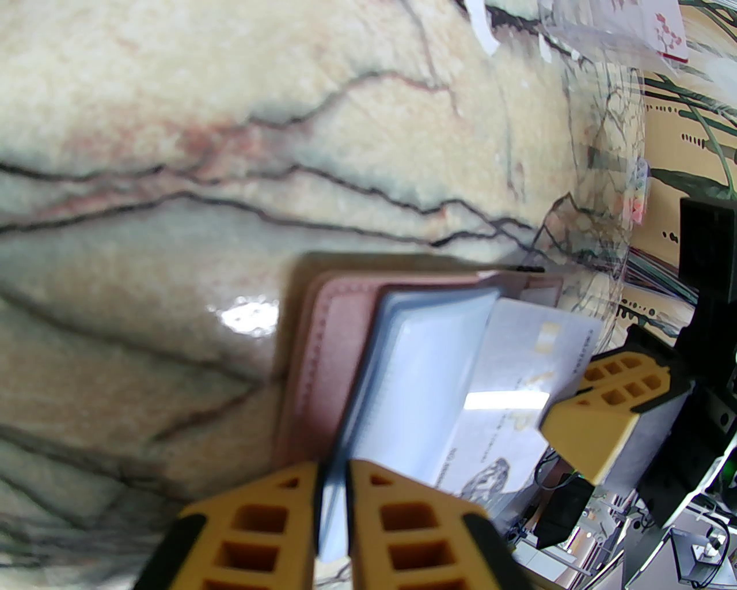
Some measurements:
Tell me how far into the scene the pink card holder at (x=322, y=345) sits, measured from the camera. Looks like 76 millimetres.
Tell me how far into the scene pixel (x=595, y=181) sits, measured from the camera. Looks like 205 millimetres.
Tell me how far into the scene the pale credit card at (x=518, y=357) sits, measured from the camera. Looks like 118 millimetres.
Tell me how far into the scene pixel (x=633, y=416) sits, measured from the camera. Looks like 99 millimetres.
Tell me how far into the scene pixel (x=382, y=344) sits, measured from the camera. Looks like 81 millimetres.
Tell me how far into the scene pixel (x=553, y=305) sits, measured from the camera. Looks like 158 millimetres.
